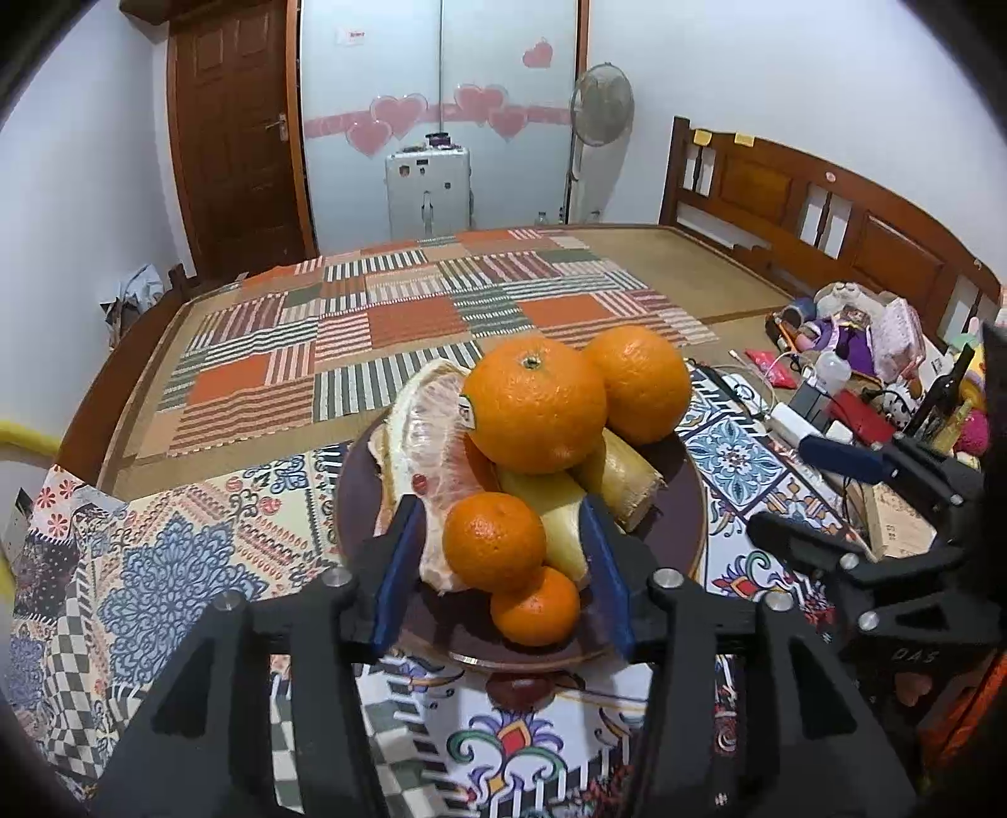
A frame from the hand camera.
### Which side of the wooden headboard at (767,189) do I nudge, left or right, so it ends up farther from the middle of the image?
left

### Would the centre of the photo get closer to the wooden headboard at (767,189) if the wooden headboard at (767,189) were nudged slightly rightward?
no

